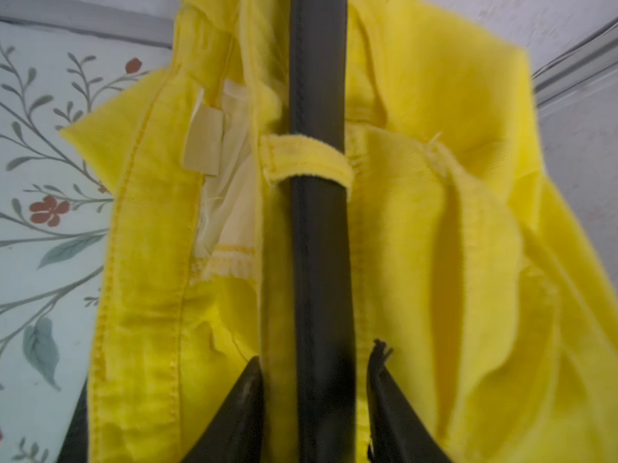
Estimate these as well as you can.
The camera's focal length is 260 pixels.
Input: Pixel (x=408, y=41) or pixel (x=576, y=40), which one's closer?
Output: The nearer one is pixel (x=408, y=41).
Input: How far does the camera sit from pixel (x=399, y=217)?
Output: Somewhere near 10.5 centimetres.
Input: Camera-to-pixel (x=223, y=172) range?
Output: I'd say 14.4 centimetres.
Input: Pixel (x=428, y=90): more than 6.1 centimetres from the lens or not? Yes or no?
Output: Yes.
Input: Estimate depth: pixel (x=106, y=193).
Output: The depth is 15.2 centimetres.
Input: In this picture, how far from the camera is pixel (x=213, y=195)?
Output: I'd say 14.3 centimetres.
